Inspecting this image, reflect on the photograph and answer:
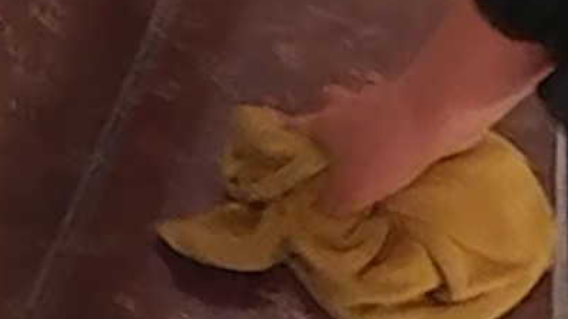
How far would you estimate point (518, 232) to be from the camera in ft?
1.785

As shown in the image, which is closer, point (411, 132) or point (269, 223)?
point (411, 132)

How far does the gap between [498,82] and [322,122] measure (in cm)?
12.6

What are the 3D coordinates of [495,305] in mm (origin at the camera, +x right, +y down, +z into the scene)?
(112, 78, 533)

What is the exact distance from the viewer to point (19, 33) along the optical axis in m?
0.506

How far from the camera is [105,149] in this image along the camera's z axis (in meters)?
0.641

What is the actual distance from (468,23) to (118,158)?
277mm

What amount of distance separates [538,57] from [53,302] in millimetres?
301

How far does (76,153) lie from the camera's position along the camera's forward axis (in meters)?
0.624

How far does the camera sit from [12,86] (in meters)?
0.507

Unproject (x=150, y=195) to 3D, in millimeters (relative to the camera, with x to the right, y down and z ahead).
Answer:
(-90, 24, 653)

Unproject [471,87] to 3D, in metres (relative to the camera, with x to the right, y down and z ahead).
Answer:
(0.087, -0.033, 0.466)

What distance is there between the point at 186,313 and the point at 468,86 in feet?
0.665

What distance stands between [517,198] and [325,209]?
10.6 centimetres

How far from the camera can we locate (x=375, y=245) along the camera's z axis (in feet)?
1.731

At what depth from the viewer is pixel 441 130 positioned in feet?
1.593

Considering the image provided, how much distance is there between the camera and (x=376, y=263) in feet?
1.730

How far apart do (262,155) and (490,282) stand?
5.80 inches

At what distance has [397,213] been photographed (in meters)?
0.533
